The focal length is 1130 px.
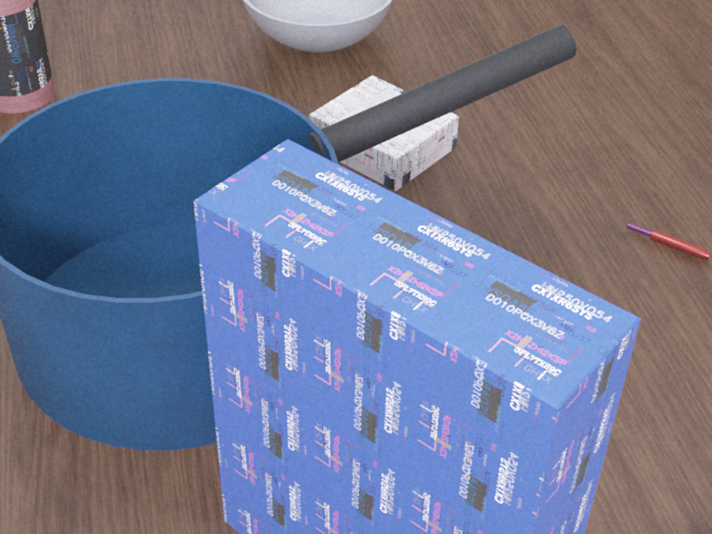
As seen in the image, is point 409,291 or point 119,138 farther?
point 119,138

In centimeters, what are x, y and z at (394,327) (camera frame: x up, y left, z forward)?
(-2.2, -1.4, 40.2)

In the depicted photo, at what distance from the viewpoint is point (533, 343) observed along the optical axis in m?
0.388

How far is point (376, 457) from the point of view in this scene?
0.455 metres

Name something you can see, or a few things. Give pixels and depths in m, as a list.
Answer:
- box [394, 364]: 0.413 m
- plug [672, 242]: 0.752 m
- bowl [318, 14]: 0.974 m
- pot [136, 232]: 0.752 m

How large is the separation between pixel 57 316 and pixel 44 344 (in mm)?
31

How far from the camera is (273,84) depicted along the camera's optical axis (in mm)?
898

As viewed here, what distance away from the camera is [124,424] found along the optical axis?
60.7cm

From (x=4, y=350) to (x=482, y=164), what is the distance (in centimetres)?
36.1

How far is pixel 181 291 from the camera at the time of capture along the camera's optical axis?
0.710m

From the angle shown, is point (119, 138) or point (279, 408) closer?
point (279, 408)

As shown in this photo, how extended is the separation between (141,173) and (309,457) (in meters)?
0.300

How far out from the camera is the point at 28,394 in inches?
25.42

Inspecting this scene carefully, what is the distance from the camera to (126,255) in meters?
0.734

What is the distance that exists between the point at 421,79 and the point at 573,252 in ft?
0.753

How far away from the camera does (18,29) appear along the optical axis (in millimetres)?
819

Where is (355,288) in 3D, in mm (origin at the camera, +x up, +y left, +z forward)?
(-8, 0, 407)

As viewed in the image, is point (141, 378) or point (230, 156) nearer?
point (141, 378)
